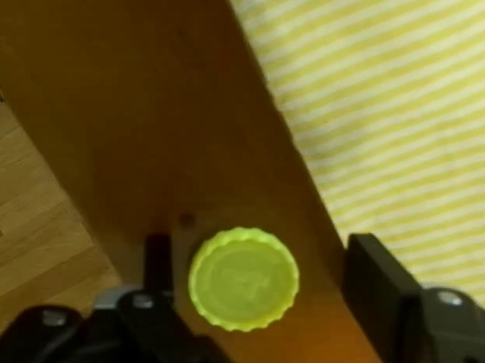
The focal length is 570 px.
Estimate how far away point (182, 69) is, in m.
0.150
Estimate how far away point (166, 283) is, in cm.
13.5
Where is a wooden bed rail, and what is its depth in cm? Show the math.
Location: (140, 90)
Edge pixels: (68, 198), (261, 75)
Size in pixels = sqrt((261 - 68)**2 + (198 - 75)**2) = 229 px
Actual size ~ 6.3 cm
Depth = focal length * actual size / size in pixels = 570 * 6.3 / 229 = 15.7 cm
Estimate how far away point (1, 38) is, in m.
0.146
